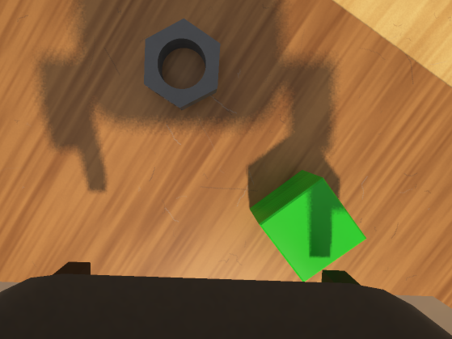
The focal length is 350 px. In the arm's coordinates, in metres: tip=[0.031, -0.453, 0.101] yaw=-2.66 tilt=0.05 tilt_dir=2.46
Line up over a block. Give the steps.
Block: pixel (307, 223)
Going straight down, the gripper lands at: (204, 242)
Error right in the image ≈ 0.043 m
Error up in the image ≈ 0.019 m
Image right, in the arm's axes = (cos(yaw), sin(yaw)) = (cos(-2.66), sin(-2.66)) = (-0.886, -0.463)
Image up, in the arm's axes = (-sin(yaw), cos(yaw)) = (0.463, -0.886)
Move = error right * image right + error up * image up = 0.043 * (-0.886, -0.463) + 0.019 * (0.463, -0.886) = (-0.029, -0.037) m
New position = tip + move = (0.031, -0.453) + (-0.029, -0.037) = (0.002, -0.490) m
Length of the move = sqrt((-0.029)^2 + (-0.037)^2) = 0.047 m
Lined up already (within 0.02 m)? 0.047 >= 0.02, so no
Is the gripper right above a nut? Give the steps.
Nut: pixel (171, 43)
Going straight down, the gripper lands at: (204, 242)
Error right in the image ≈ -0.016 m
Error up in the image ≈ 0.094 m
Image right, in the arm's axes = (cos(yaw), sin(yaw)) = (cos(-2.66), sin(-2.66)) = (-0.886, -0.463)
Image up, in the arm's axes = (-sin(yaw), cos(yaw)) = (0.463, -0.886)
Move = error right * image right + error up * image up = -0.016 * (-0.886, -0.463) + 0.094 * (0.463, -0.886) = (0.058, -0.076) m
New position = tip + move = (0.031, -0.453) + (0.058, -0.076) = (0.089, -0.529) m
Length of the move = sqrt(0.058^2 + (-0.076)^2) = 0.096 m
Lined up (within 0.02 m)? 0.096 >= 0.02, so no
